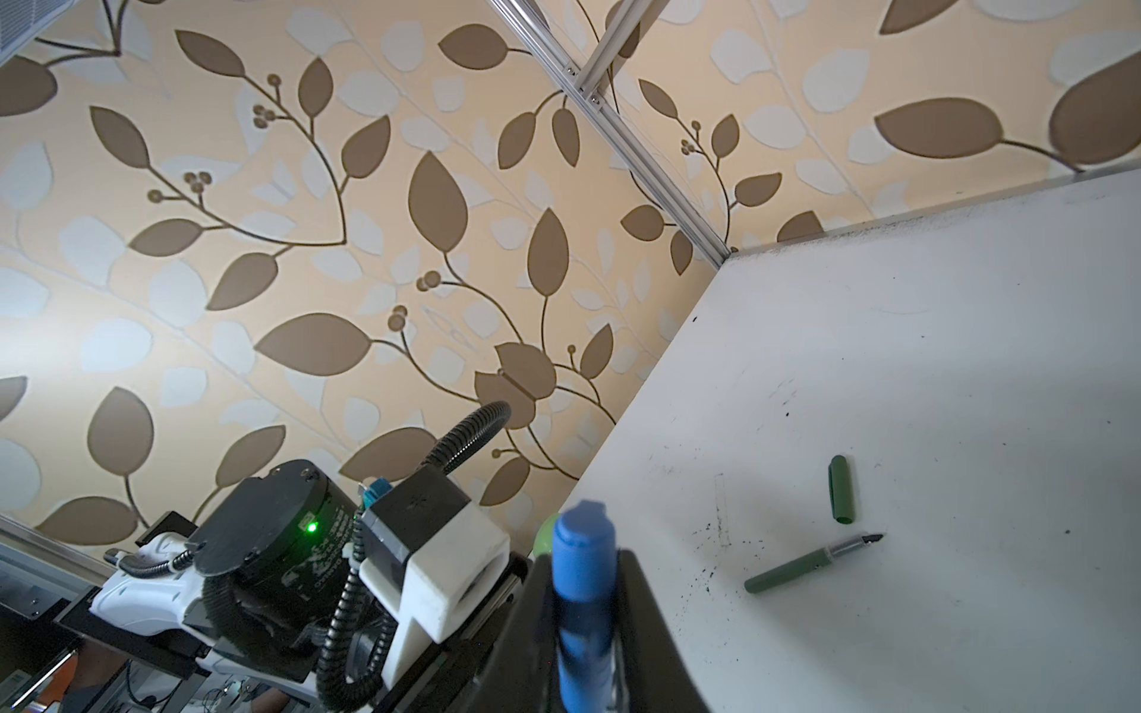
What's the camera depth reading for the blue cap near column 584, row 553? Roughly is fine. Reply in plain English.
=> Looks like 8 centimetres.
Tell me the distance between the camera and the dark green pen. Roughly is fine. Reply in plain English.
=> The depth is 33 centimetres.
